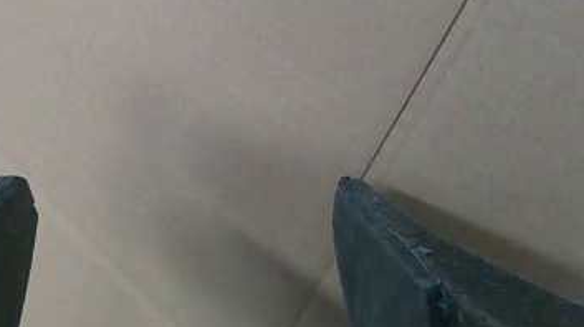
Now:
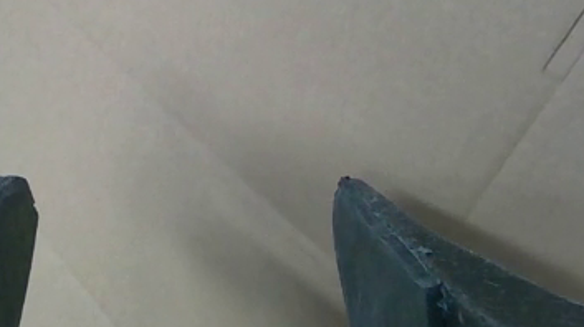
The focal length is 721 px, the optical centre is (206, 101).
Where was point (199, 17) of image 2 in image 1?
[80, 152]
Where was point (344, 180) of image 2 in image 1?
on the gripper
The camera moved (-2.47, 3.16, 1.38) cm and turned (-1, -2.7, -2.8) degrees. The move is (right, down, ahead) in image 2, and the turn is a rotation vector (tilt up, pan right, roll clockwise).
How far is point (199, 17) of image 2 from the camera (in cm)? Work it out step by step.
Match in image 1: (80, 152)
Lens distortion: small
Corrected for the turn = (80, 152) rotated by (1, 2.7, 2.8) degrees = (113, 134)
Disparity in y = 134 - 17 = 117 px
Pixels from centre = 134 - 101 = 33 px
Depth = (focal length · move down - pixels from centre · move ahead) / disparity = (721 · 3.16 - 33 · 1.38) / 117 = (2278.36 - 45.54) / 117 = 2232.82 / 117 = 19.1 cm
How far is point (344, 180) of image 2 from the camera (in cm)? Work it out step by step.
Match in image 1: it moves with the camera, so can't triangulate
Depth by eye ≈ 14.6 cm
